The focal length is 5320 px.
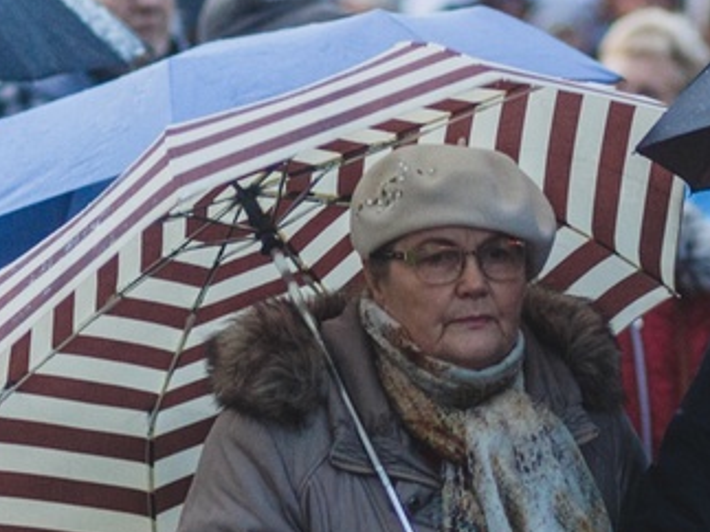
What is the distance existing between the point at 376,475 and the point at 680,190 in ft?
6.28

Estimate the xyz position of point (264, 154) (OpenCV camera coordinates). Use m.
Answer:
(-0.13, -0.16, 7.52)

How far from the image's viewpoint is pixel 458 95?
323 inches

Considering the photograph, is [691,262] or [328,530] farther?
[691,262]

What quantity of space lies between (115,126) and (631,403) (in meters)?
3.22

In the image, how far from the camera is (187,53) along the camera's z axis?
868 centimetres

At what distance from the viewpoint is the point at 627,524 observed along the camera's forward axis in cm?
806

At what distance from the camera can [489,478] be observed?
780 cm

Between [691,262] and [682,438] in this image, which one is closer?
[682,438]

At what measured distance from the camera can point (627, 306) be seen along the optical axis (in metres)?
9.50

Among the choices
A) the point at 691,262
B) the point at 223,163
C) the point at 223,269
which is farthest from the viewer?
the point at 691,262

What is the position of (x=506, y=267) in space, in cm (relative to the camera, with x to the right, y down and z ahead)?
(23, 0, 805)

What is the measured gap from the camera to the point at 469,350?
26.1ft

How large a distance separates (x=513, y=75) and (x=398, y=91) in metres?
0.32

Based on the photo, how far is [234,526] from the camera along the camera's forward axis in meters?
7.72

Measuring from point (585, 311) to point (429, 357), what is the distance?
0.57 metres

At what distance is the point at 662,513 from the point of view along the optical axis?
25.9ft

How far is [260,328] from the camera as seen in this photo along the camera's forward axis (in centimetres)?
795

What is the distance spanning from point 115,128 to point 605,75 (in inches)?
49.6

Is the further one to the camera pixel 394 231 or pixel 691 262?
pixel 691 262

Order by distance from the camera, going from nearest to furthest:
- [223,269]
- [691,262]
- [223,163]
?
[223,163] → [223,269] → [691,262]

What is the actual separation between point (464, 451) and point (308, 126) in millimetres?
546

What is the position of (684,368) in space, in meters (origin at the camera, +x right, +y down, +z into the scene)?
(0.73, 0.23, 11.71)
